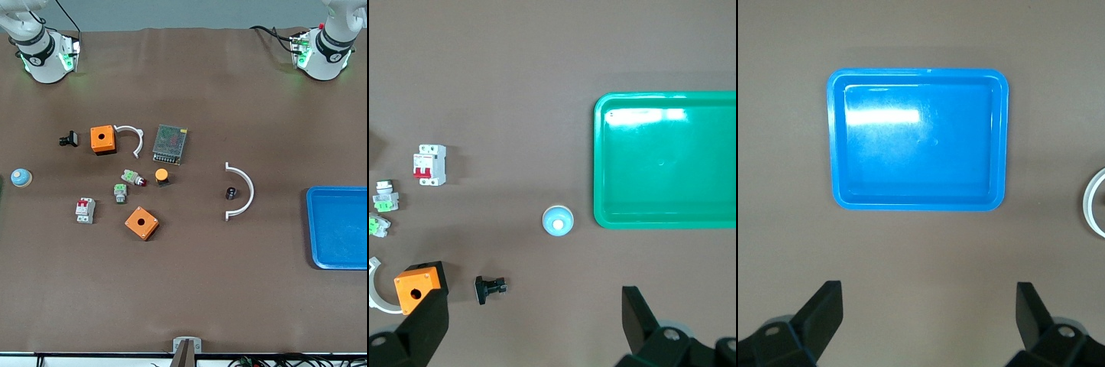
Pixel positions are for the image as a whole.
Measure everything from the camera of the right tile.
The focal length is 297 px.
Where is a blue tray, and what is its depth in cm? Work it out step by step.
Position in the image: (916, 203)
Edge pixels: (830, 139), (1006, 139)
Size in the image = 1006 - 830 = 176 px
Physical size: about 33.4 cm
Depth = focal length * physical size / size in the image = 297 * 33.4 / 176 = 56.4 cm
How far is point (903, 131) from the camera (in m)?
0.580
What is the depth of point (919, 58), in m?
0.556
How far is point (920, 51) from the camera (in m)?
0.553
